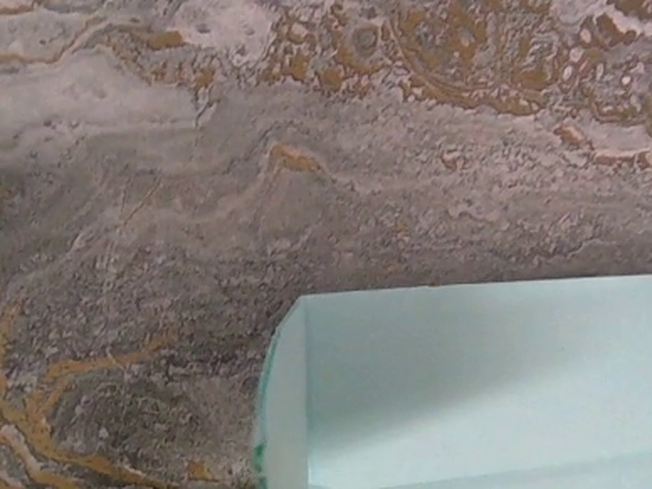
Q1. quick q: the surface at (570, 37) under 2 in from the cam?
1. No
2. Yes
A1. 1

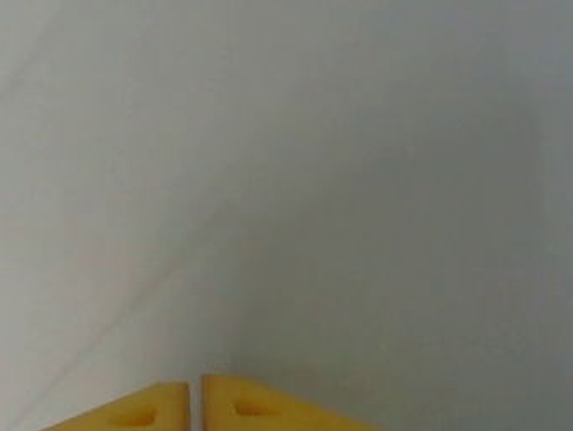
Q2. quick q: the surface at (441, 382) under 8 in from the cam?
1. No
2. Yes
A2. 2

